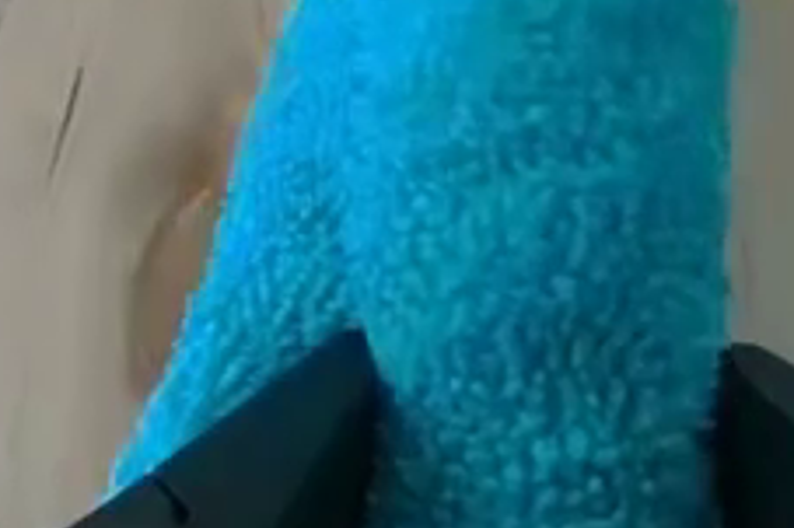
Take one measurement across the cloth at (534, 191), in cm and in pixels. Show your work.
Actual size ≈ 4.9 cm
Endpoints: (232, 175), (724, 202)
Size in pixels = √((724 - 232)² + (202 - 175)²) = 493 px
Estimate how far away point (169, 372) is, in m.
0.11
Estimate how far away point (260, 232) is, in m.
0.11
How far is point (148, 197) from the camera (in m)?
0.13
